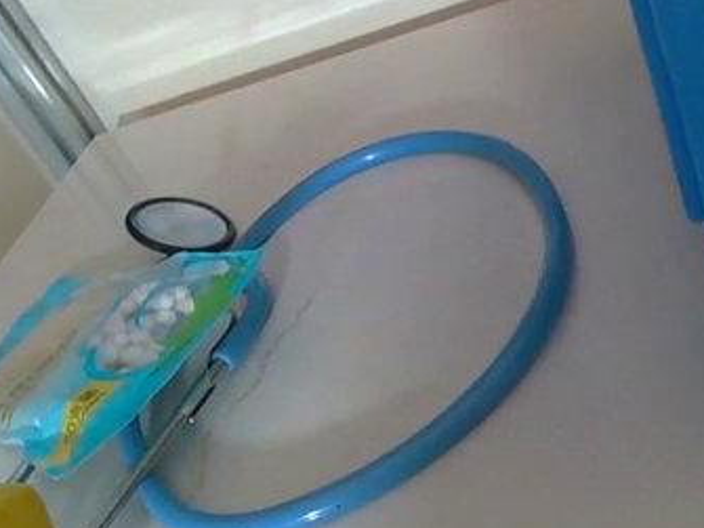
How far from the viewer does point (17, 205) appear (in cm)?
54.2

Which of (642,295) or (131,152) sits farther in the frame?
(131,152)

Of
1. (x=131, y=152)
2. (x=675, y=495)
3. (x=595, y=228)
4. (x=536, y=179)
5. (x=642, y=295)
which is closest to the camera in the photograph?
(x=675, y=495)

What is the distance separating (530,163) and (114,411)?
16.7 centimetres

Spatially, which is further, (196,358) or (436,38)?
(436,38)

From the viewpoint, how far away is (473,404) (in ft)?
0.764

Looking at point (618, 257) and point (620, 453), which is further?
point (618, 257)

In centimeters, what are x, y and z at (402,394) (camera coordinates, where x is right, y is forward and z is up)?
(1.6, 25.5, -4.0)

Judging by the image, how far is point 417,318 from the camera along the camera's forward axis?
0.279m

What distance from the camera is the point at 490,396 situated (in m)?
0.234

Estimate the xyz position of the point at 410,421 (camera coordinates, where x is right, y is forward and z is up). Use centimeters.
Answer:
(1.8, 24.6, -4.6)

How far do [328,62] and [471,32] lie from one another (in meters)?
0.094

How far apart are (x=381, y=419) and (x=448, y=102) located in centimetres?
18.8

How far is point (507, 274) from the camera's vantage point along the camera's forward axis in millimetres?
275

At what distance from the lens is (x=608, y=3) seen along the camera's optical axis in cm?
39.9

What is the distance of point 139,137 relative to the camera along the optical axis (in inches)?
20.44

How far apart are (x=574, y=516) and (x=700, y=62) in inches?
4.40

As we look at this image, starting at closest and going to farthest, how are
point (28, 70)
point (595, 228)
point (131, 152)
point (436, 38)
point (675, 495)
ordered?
point (675, 495)
point (595, 228)
point (436, 38)
point (131, 152)
point (28, 70)

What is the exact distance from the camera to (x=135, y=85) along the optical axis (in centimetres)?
57.1

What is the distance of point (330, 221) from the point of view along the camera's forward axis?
13.80 inches

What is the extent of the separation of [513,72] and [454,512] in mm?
235

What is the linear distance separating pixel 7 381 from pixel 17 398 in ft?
0.102

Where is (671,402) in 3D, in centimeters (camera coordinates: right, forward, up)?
(8.3, 20.9, -3.6)
